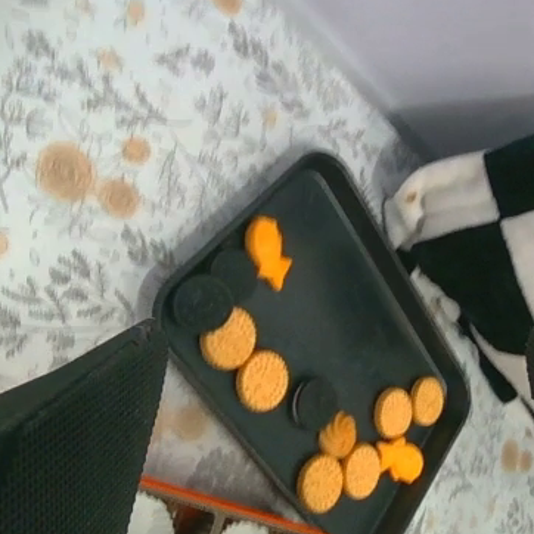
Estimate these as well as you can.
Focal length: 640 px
Since the cookies won't move, the black tray at (347, 279) must go to the left in the image to meet it.
The vertical direction in the picture that takes the cookies to the black tray at (347, 279) is up.
